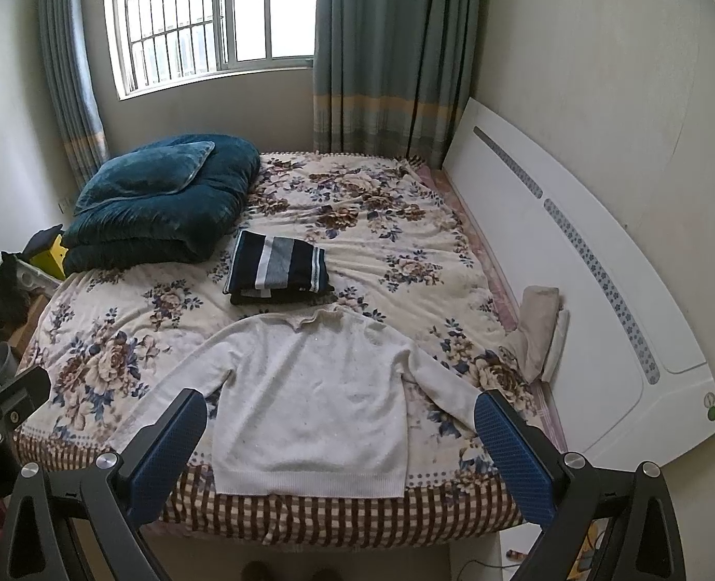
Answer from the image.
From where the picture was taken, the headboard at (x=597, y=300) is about 710 millimeters away.
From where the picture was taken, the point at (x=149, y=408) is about 685 millimeters away.
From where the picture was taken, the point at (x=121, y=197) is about 1032 millimeters away.
